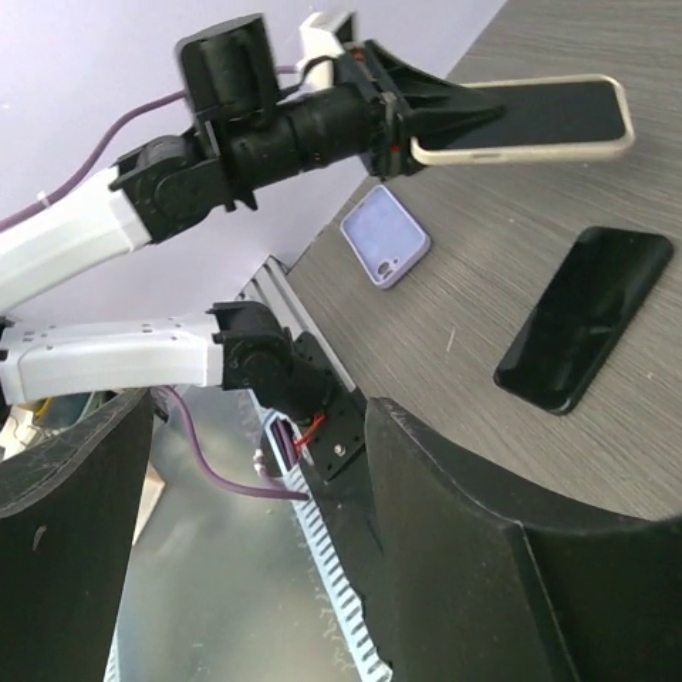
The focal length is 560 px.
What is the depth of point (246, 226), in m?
0.826
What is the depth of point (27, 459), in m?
0.094
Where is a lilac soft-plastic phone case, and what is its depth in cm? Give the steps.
Pixel: (388, 242)
Edges: (359, 257), (408, 214)
Size in pixels = √((408 - 359)² + (257 - 214)²) = 65 px
Actual size ≈ 7.5 cm
Distance = focal length · actual size / size in pixels = 560 · 7.5 / 65 = 64.6 cm
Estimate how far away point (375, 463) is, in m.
0.133
